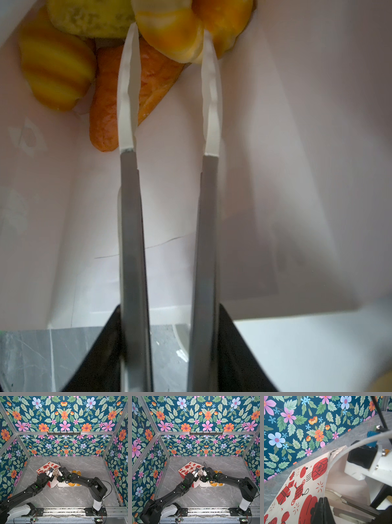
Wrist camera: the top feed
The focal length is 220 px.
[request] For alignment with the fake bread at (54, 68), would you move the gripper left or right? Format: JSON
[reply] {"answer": "left"}
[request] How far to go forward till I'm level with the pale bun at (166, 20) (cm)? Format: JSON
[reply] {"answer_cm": 8}
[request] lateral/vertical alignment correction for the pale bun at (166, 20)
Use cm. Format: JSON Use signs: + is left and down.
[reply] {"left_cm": 0, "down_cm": -11}
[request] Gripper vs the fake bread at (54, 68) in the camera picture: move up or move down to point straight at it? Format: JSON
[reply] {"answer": "up"}
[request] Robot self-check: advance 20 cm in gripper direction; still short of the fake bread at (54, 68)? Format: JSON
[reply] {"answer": false}
